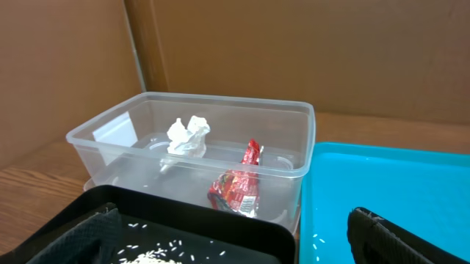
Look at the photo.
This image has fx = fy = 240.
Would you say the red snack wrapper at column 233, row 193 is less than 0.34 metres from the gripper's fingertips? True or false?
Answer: True.
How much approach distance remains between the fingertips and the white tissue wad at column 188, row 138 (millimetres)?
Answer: Roughly 252 millimetres.
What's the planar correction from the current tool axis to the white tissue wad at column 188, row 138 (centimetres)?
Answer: 7.2 centimetres to the left, 9.6 centimetres down.
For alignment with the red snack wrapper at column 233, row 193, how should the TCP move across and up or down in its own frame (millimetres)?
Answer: 2 millimetres to the left, 112 millimetres down.
